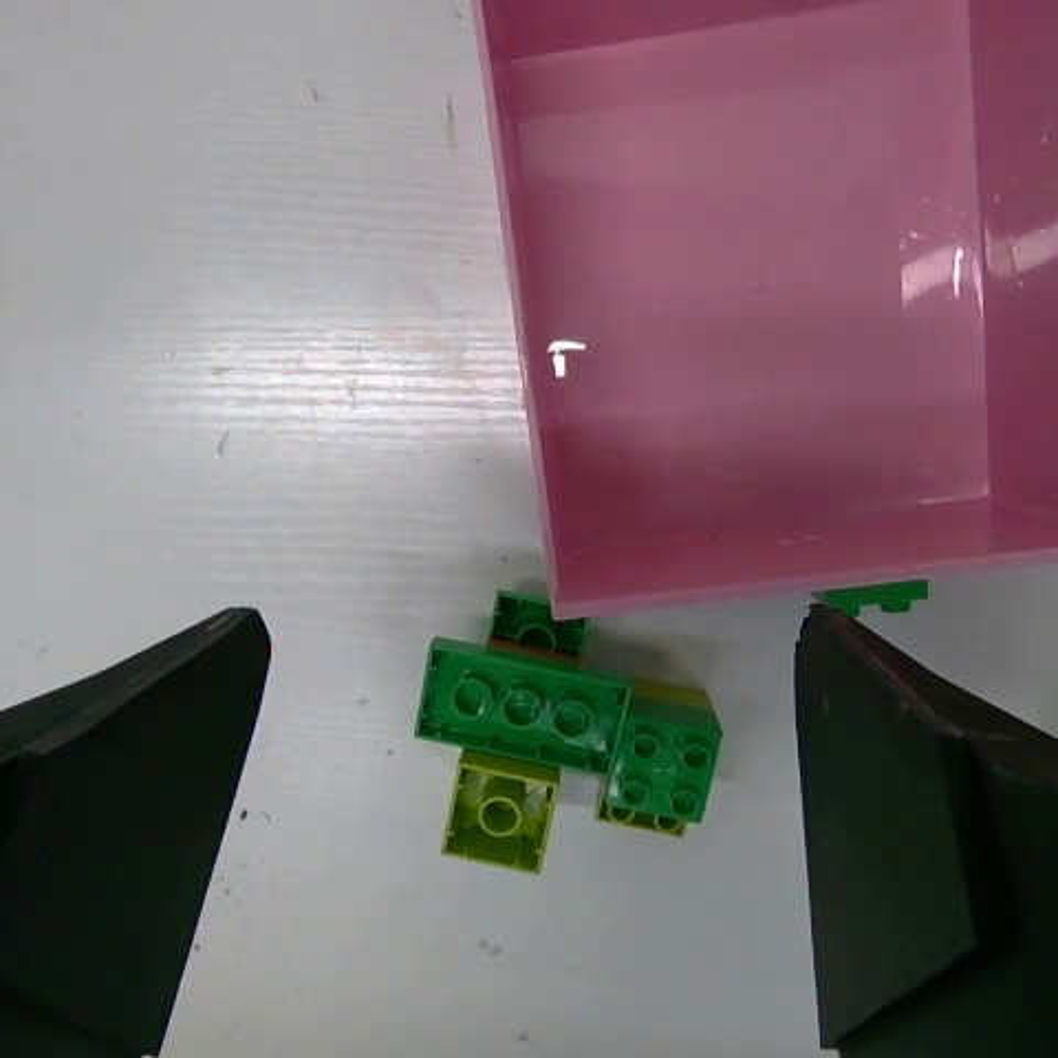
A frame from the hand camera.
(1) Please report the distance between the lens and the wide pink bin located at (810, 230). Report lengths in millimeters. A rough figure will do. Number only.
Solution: 276
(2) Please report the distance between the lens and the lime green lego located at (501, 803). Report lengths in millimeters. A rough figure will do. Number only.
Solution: 277
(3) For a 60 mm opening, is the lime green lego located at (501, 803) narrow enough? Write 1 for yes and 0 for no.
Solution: 1
